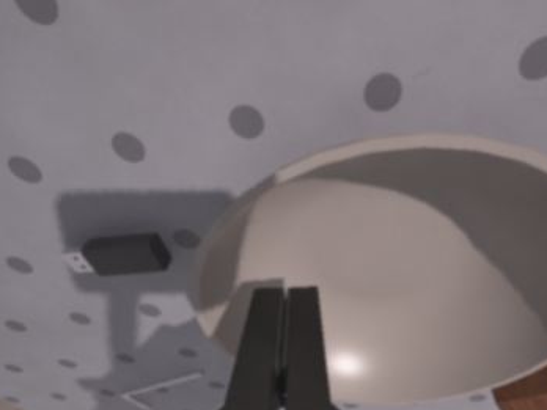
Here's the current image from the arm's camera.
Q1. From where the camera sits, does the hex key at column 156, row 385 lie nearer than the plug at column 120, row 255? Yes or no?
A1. no

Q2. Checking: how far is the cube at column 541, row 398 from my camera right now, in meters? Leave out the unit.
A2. 0.137

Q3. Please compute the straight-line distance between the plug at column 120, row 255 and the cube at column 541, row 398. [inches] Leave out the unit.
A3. 7.7

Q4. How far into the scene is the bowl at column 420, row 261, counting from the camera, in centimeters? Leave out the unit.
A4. 13.9

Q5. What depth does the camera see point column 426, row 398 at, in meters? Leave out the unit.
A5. 0.146

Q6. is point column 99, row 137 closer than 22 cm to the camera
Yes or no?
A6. yes

